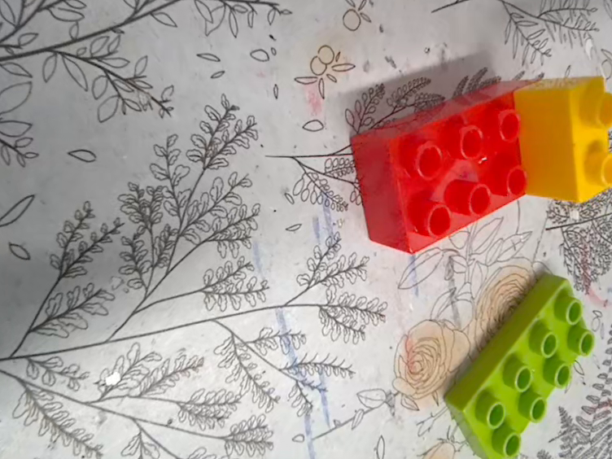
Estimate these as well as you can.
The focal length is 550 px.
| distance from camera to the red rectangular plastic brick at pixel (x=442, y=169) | 15.4 cm |
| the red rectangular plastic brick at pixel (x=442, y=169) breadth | 3.3 cm |
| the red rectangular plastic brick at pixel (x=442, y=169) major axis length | 5.1 cm |
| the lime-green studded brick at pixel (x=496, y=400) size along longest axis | 6.4 cm |
